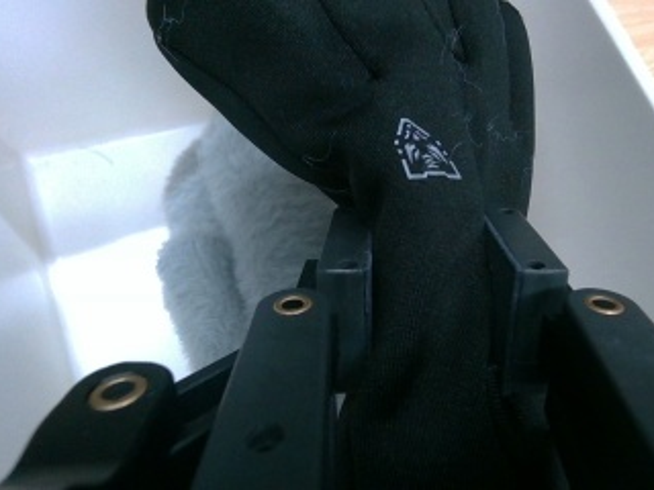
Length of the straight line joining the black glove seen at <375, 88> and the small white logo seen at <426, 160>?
2.1 centimeters
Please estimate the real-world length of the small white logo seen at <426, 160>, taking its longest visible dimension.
1.4 centimeters
